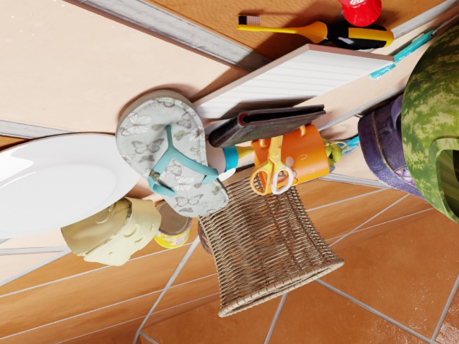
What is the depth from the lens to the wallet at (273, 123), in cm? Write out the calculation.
Opposite edges: (207, 135), (325, 112)
True span parallel to the image plane ≈ 14.7 cm
Span in pixels = sqrt((325 - 207)^2 + (135 - 112)^2) = 120 px
Focal length ≈ 650 px
Depth = focal length * true span / span in pixels = 650 * 14.7 / 120 = 79.6 cm
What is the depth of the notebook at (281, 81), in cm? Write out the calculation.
Opposite edges: (200, 117), (365, 52)
True span parallel to the image plane ≈ 19.6 cm
Span in pixels = sqrt((365 - 200)^2 + (117 - 52)^2) = 177 px
Depth = focal length * true span / span in pixels = 650 * 19.6 / 177 = 72.0 cm
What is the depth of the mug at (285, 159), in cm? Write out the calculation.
Opposite edges: (249, 176), (328, 152)
True span parallel to the image plane ≈ 11.9 cm
Span in pixels = sqrt((328 - 249)^2 + (176 - 152)^2) = 83 px
Depth = focal length * true span / span in pixels = 650 * 11.9 / 83 = 93.2 cm
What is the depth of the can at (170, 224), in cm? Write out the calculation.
Opposite edges: (165, 201), (165, 248)
True span parallel to the image plane ≈ 8.1 cm
Span in pixels = 248 - 201 = 47 px
Depth = focal length * true span / span in pixels = 650 * 8.1 / 47 = 112.0 cm
